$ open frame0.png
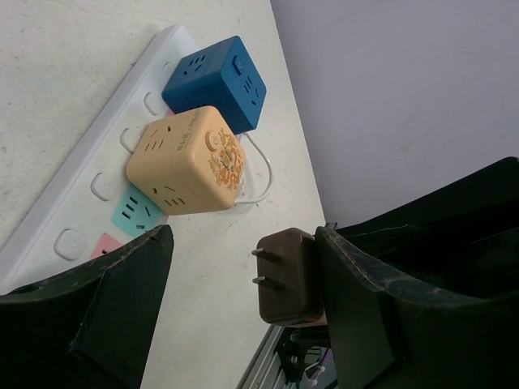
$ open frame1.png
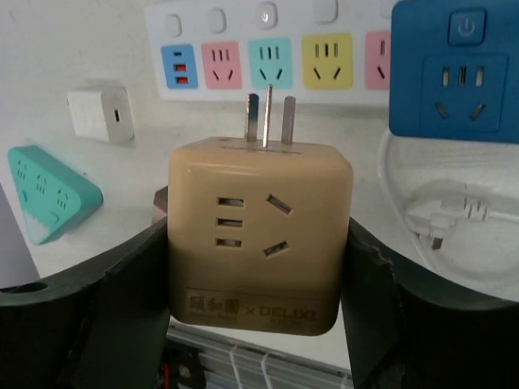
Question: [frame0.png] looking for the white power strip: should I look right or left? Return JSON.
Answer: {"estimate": "left"}

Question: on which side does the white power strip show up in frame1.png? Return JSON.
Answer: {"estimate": "right"}

